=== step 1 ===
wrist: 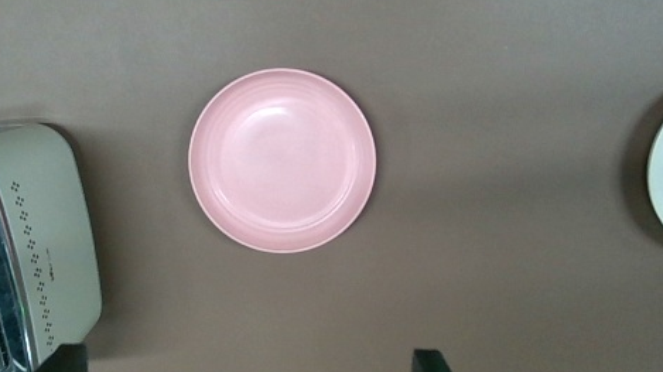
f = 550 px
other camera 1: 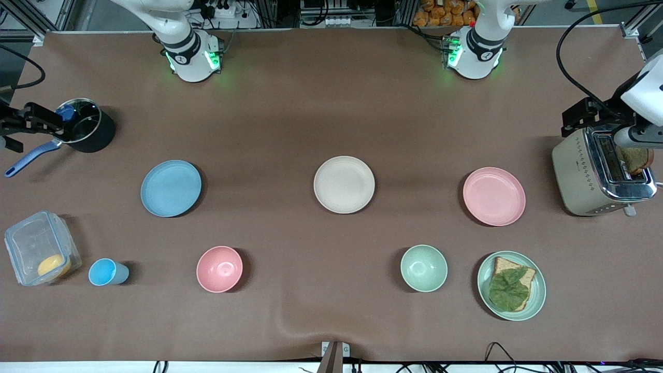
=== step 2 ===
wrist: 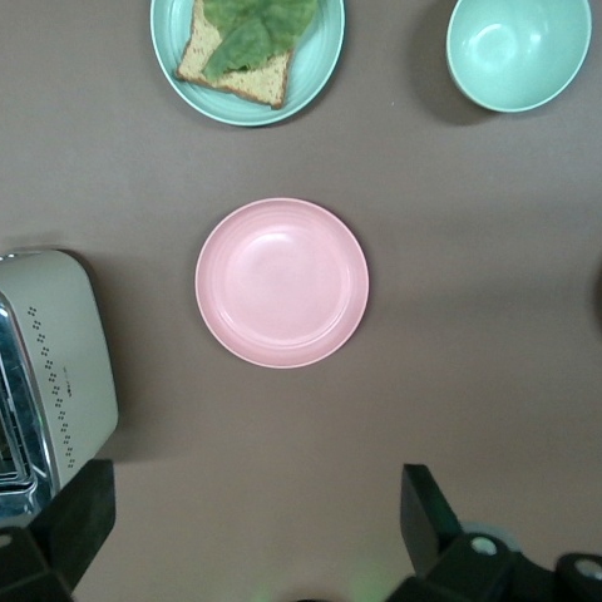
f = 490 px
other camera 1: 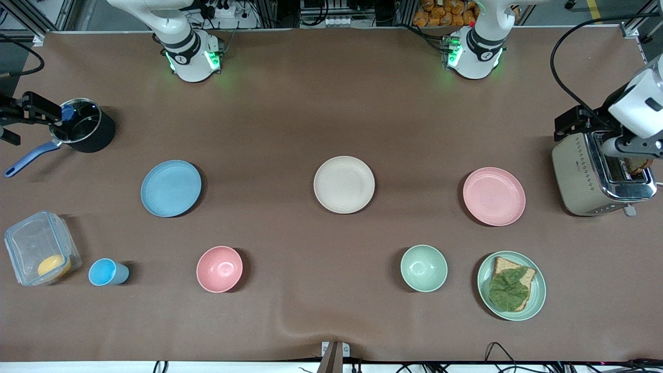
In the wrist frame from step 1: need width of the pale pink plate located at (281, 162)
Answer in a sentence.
The estimated width of the pale pink plate located at (281, 162) is 20.2 cm.
